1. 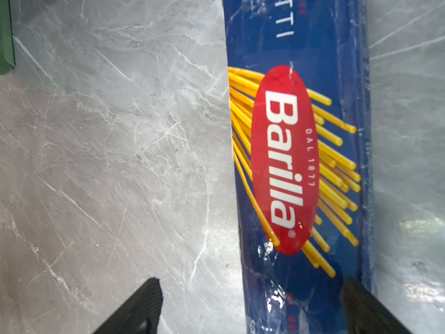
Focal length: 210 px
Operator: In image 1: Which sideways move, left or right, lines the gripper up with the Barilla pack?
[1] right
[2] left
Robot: 1
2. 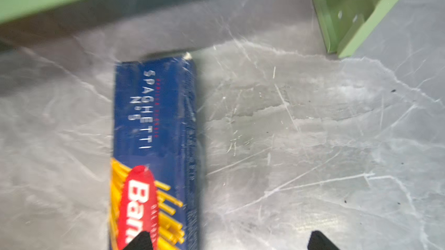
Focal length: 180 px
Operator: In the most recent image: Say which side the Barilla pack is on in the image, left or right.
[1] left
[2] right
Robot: 1
